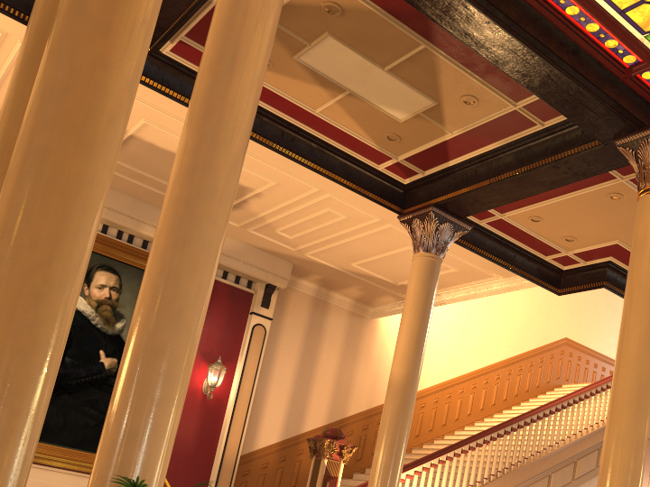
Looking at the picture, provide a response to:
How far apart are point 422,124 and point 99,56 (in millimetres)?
5429

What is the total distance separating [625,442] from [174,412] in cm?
378

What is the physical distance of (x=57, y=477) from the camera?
11249 mm

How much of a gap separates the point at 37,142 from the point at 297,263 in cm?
1052

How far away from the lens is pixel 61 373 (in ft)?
38.0

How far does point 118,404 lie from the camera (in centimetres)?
391

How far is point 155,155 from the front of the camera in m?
10.8

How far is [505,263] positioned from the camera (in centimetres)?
1056

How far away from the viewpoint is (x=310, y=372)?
1408cm

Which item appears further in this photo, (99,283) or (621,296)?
(99,283)

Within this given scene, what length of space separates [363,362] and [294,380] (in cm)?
153

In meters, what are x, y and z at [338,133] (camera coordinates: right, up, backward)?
(0.13, 1.16, -8.90)

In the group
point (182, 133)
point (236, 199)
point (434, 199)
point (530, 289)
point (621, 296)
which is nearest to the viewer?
point (182, 133)

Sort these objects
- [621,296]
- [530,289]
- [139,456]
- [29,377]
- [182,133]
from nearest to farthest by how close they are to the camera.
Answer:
[29,377]
[139,456]
[182,133]
[621,296]
[530,289]

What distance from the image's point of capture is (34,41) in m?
4.05

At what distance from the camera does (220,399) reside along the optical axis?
12810 mm

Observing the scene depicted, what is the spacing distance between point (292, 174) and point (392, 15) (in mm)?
3738

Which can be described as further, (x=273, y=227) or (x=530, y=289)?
(x=530, y=289)

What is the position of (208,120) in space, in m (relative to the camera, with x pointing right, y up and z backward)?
(-0.61, 0.62, -4.42)

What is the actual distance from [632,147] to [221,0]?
13.1 ft

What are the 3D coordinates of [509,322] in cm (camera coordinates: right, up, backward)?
(407, -169, -1705)

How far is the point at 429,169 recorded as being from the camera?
9169 mm

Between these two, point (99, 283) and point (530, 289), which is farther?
point (530, 289)
